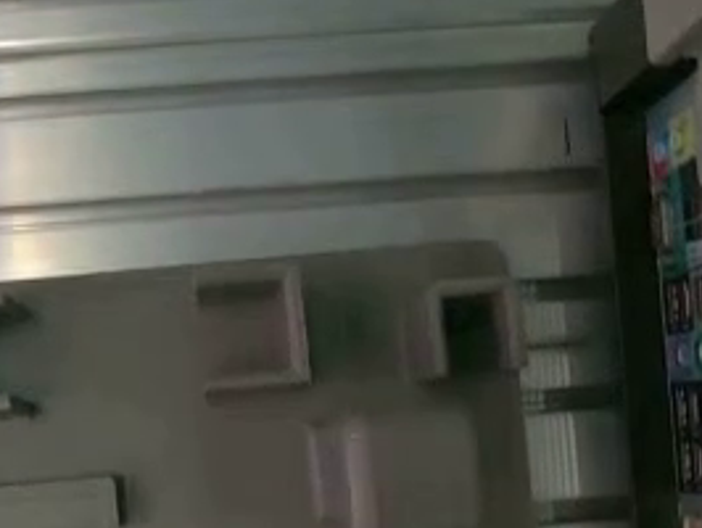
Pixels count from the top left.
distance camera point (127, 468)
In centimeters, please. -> About 34.4 centimeters from the camera.
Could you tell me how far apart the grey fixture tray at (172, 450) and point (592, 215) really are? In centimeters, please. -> They're about 17.1 centimeters apart.
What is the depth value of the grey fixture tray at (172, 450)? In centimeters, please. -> About 34.8 centimeters.
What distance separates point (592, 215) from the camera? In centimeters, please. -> The camera is 39.1 centimeters from point (592, 215).
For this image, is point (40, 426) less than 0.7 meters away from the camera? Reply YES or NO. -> YES
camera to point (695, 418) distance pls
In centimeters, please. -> Somewhere near 35.0 centimeters.
